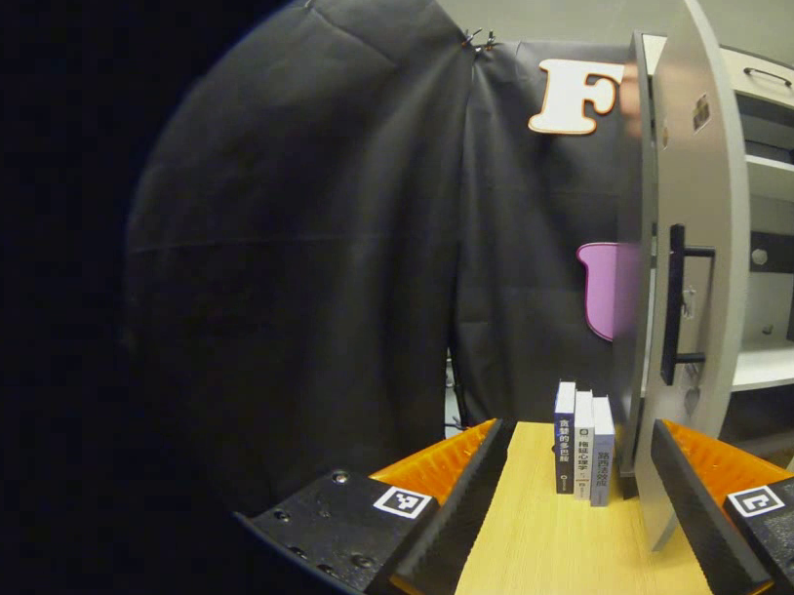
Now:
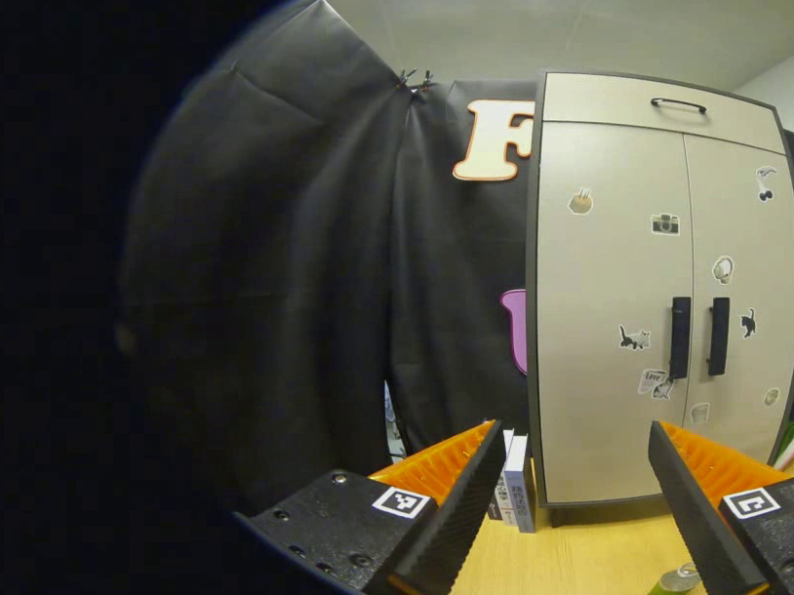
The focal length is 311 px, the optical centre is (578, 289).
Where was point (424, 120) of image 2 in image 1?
[491, 77]
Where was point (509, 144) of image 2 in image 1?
[586, 101]
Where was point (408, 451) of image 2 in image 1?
[457, 423]
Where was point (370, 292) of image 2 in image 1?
[439, 243]
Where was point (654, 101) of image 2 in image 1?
[746, 70]
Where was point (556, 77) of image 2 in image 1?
[649, 38]
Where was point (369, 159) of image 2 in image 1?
[440, 106]
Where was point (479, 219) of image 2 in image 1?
[555, 172]
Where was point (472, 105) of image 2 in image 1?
[543, 64]
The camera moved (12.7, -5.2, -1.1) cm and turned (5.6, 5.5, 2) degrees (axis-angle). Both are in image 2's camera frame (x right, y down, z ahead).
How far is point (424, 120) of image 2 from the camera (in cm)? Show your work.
In image 1: (491, 77)
Lens distortion: too large to triangulate
Depth ≈ 75.5 cm
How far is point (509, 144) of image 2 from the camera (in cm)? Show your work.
In image 1: (586, 101)
Lens distortion: too large to triangulate
Depth ≈ 79.0 cm
